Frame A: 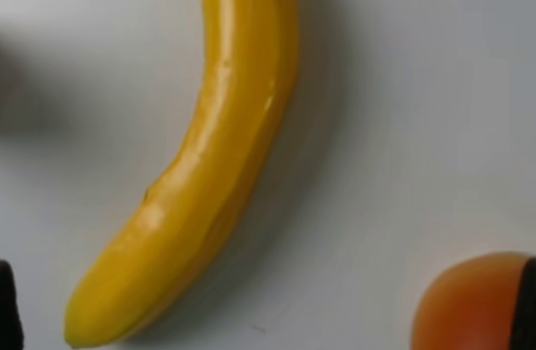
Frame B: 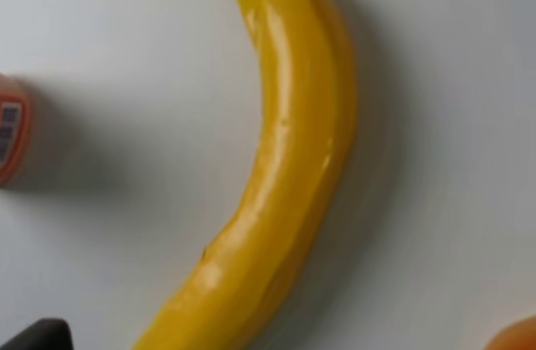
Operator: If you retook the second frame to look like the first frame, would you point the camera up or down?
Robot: down
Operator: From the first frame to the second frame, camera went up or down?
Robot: up
